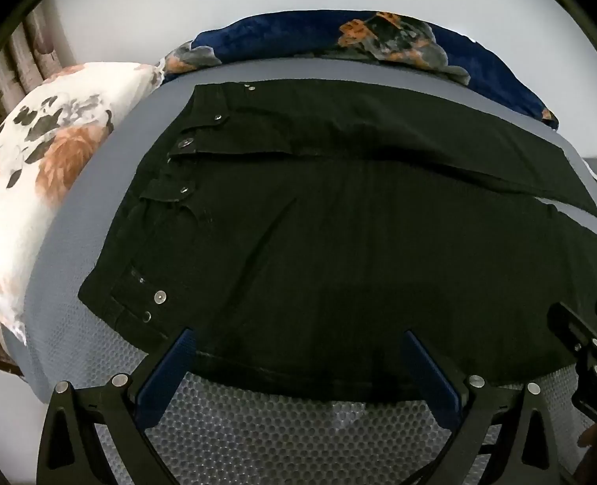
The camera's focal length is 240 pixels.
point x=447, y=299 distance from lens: 146mm
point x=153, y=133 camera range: 287mm
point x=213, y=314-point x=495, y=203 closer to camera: point x=213, y=314
